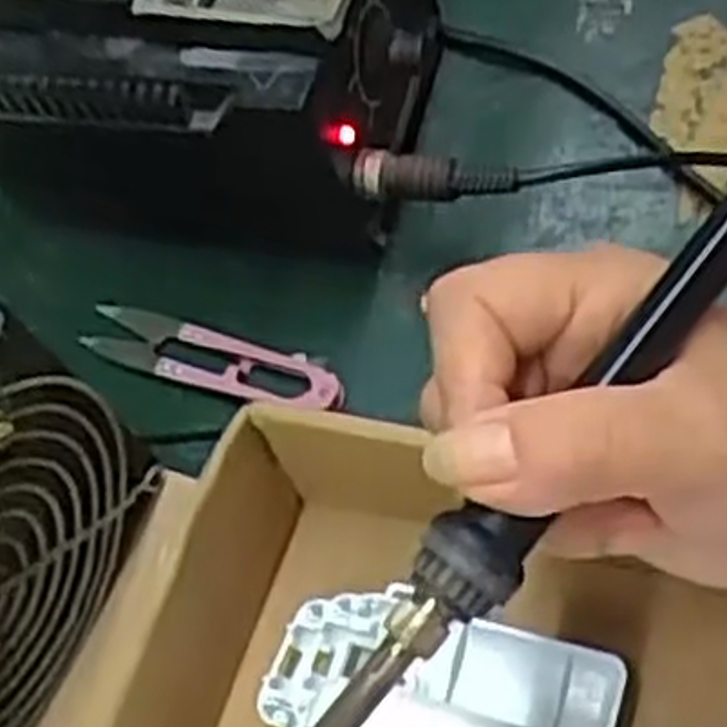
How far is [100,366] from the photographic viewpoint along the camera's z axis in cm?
49.3

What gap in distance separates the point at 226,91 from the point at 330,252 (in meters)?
0.08

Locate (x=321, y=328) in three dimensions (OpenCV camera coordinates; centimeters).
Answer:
(-1.5, -1.3, 48.2)

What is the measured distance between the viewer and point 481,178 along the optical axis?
44.6 centimetres

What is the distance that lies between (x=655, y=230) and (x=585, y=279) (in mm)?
202

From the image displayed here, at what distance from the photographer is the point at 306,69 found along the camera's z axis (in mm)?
417

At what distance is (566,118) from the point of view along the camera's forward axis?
1.648 ft

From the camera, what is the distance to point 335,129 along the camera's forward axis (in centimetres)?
44.9

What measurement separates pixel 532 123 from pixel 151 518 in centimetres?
21.7

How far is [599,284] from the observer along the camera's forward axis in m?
0.28

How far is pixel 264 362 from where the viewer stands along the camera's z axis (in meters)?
0.48

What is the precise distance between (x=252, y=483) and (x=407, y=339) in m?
0.10

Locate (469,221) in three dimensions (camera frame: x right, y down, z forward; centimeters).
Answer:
(4.1, -5.4, 48.7)

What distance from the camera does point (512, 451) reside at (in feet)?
0.85

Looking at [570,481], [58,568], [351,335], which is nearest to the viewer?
[570,481]

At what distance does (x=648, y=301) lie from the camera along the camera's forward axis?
0.28 m

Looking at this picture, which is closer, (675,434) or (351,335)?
(675,434)

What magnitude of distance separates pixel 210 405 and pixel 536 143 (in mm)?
160

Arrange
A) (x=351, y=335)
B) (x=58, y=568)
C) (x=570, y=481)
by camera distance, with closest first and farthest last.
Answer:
(x=570, y=481)
(x=58, y=568)
(x=351, y=335)

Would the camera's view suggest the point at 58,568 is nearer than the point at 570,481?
No

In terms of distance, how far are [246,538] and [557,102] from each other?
218 mm

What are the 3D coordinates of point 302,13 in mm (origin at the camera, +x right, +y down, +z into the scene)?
(-19, -112, 413)
